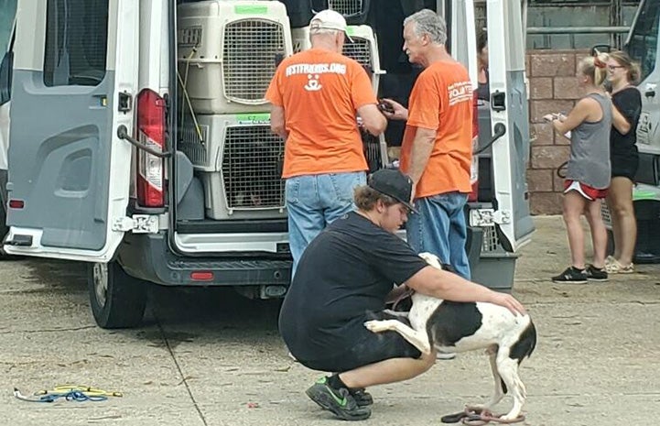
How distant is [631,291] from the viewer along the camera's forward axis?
30.9 feet

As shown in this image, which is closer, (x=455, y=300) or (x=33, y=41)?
(x=455, y=300)

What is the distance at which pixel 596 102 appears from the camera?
955 cm

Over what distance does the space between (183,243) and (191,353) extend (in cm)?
67

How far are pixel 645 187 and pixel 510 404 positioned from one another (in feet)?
15.6

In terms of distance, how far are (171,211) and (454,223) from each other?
1.50 metres

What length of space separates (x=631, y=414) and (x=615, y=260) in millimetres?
4246

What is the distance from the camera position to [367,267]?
19.6ft

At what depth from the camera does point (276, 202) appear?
7.58 metres

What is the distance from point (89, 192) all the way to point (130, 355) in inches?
36.3

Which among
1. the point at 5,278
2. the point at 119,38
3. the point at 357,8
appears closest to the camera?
the point at 119,38

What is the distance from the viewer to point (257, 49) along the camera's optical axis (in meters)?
7.45

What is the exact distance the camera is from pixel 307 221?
704 centimetres

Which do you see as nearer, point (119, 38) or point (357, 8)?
point (119, 38)

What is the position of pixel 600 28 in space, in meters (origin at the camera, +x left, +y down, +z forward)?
(-2.64, -1.80, 13.24)

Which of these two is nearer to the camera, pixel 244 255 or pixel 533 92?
pixel 244 255

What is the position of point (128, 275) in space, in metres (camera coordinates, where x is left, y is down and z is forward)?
(1.14, 0.35, 7.67)

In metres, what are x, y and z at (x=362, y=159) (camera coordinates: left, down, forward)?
(-0.17, -0.28, 7.13)

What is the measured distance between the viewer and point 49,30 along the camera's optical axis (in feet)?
24.6

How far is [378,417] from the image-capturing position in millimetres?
6137

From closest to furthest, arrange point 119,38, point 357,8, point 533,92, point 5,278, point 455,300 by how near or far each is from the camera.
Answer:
point 455,300 < point 119,38 < point 357,8 < point 5,278 < point 533,92

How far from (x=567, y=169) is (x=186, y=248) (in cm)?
374

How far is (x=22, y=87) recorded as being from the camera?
7.45 metres
